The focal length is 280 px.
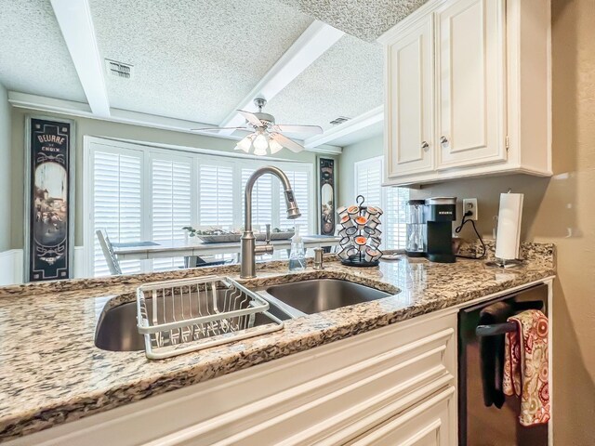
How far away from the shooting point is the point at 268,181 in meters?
4.80

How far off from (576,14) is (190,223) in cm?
410

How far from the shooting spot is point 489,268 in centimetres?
127

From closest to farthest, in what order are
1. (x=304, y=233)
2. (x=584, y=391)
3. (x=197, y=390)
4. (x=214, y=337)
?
(x=197, y=390)
(x=214, y=337)
(x=584, y=391)
(x=304, y=233)

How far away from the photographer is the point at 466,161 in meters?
1.21

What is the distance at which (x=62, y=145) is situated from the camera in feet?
10.6

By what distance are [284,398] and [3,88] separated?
4.05m

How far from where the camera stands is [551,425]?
1.24 m

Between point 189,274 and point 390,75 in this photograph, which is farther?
point 390,75

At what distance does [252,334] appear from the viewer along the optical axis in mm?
589

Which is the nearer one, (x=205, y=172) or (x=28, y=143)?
(x=28, y=143)

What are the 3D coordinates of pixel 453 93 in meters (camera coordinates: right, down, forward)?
(0.69, -0.57, 1.25)

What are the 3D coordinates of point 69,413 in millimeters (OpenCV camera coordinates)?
(-313, 261, 387)

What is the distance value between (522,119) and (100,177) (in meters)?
4.04

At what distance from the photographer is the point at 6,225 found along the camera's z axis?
2955 mm

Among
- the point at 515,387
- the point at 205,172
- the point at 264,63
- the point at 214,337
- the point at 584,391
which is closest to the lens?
the point at 214,337

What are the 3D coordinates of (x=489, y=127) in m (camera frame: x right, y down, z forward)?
(0.77, -0.38, 1.13)

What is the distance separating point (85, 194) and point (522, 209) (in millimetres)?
4142

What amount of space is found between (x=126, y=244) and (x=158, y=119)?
70.8 inches

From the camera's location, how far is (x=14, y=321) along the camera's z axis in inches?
27.6

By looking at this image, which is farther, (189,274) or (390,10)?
(390,10)

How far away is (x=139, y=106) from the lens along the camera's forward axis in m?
3.40

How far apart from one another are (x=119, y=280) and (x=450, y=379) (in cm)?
117
